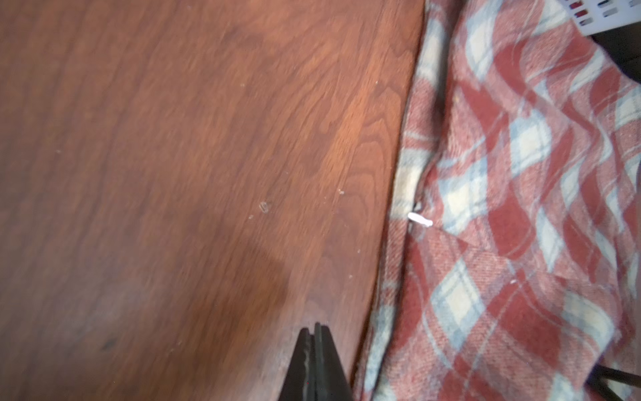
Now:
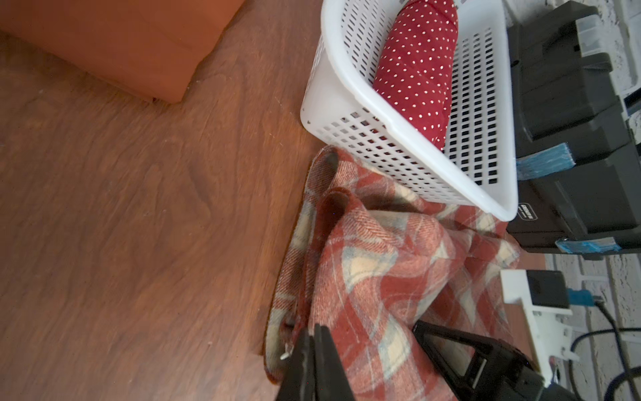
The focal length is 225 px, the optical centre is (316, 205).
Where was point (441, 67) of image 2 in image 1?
out of view
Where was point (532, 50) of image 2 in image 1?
out of view
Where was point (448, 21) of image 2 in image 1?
out of view
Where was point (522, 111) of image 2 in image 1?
out of view
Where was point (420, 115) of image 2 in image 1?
out of view
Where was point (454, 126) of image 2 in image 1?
out of view
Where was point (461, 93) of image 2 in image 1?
out of view
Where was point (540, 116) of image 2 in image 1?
out of view
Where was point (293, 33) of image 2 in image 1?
out of view
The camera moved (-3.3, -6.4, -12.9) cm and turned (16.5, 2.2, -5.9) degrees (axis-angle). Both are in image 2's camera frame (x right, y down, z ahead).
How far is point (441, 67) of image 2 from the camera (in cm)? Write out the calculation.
In image 1: out of view, so can't triangulate
Depth by eye ≈ 27.4 cm
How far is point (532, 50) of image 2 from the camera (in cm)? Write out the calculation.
In image 1: out of view, so can't triangulate
Depth by eye ≈ 30.3 cm
